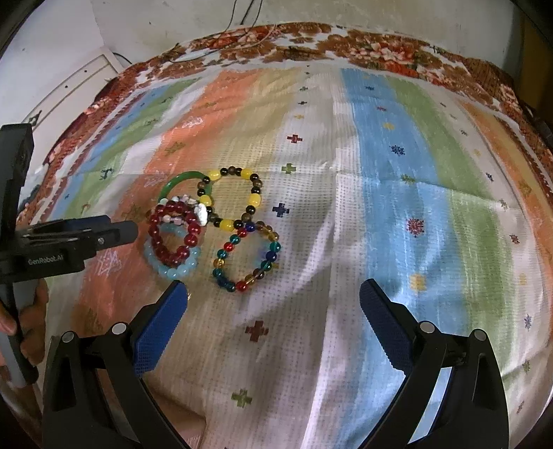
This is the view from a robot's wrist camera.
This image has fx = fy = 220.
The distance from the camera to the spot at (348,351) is 136 mm.
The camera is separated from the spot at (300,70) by 424 mm.
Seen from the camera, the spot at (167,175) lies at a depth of 271 mm.
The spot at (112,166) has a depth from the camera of 309 mm.
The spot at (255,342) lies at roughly 150 mm from the camera.
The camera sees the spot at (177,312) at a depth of 94 mm.
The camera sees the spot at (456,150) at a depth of 245 mm.
